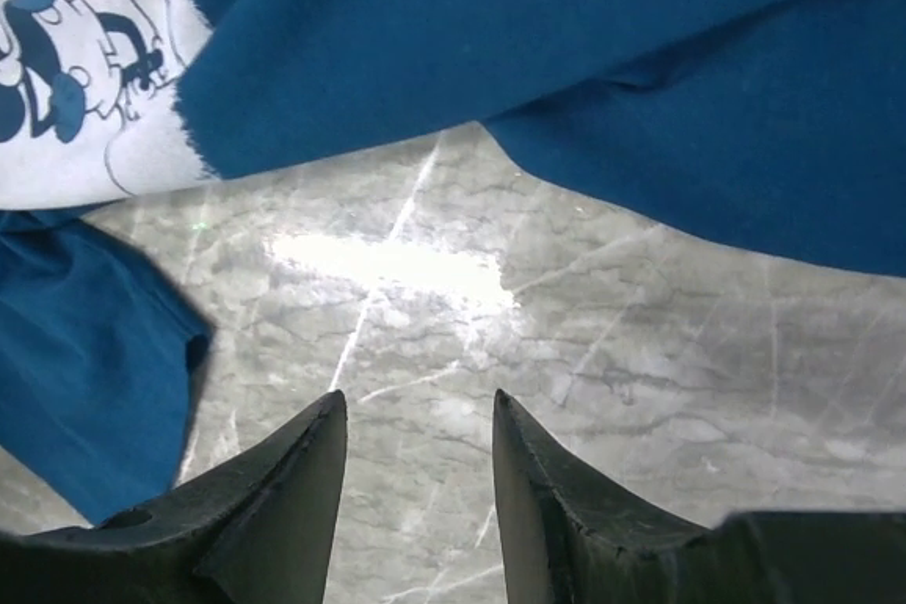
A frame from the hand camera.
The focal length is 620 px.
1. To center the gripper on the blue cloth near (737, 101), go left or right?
Right.
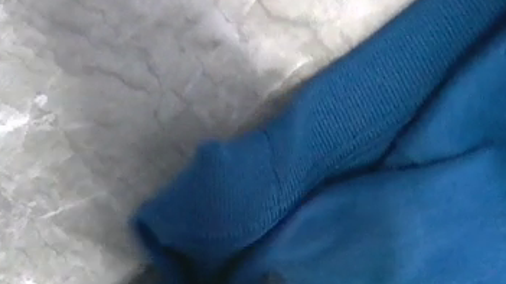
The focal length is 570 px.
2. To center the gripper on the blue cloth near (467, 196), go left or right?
Right.
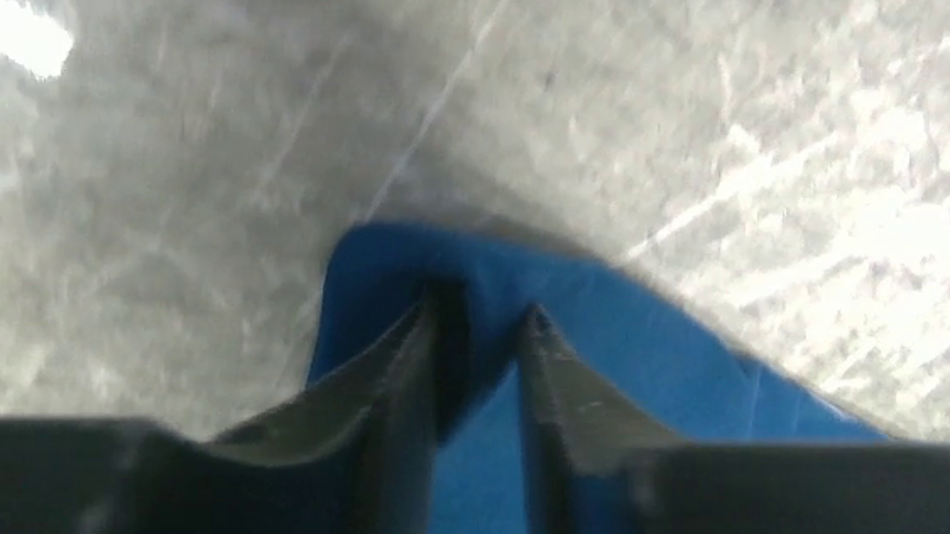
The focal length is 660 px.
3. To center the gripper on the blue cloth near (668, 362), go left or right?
Right.
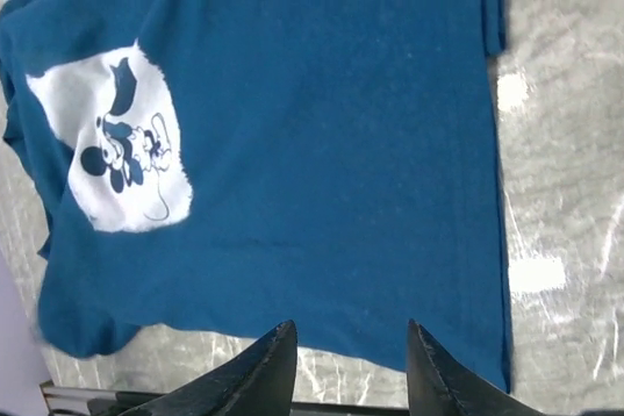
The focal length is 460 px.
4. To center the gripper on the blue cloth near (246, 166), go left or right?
Left.
